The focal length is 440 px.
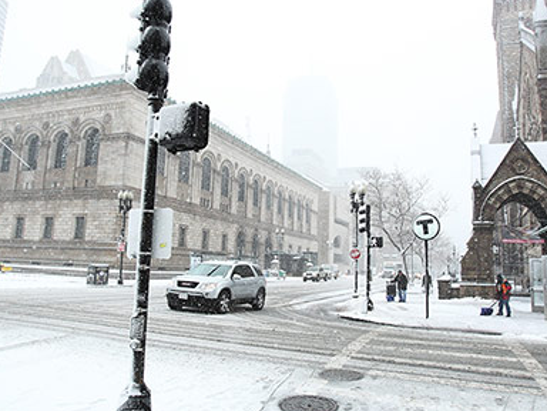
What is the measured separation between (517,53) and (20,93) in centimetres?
5023

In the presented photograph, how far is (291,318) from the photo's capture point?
14426 millimetres

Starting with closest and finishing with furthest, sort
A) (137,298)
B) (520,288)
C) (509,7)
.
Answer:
(137,298), (520,288), (509,7)

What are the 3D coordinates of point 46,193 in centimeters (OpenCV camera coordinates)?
(-1996, -111, 3896)

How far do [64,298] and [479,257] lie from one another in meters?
19.1

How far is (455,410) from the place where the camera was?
5165mm

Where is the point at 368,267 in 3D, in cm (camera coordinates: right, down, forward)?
(393, 254, 1818)

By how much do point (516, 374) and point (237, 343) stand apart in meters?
5.18

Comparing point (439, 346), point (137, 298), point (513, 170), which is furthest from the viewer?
point (513, 170)

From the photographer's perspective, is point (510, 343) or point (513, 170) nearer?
point (510, 343)

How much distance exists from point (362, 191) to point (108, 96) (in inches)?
1056

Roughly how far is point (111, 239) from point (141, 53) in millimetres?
33975

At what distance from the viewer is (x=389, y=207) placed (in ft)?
147

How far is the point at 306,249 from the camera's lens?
73.7 meters

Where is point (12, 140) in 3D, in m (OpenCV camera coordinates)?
(-24.54, -6.15, 41.51)

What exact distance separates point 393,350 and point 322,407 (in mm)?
4466

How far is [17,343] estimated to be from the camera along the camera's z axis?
834 centimetres

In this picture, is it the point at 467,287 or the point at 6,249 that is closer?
the point at 467,287

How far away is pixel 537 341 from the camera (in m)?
11.2

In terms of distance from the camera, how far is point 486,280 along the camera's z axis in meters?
21.6

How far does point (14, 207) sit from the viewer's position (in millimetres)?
40157

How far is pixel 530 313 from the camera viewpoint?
61.6 feet

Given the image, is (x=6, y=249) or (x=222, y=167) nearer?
(x=6, y=249)
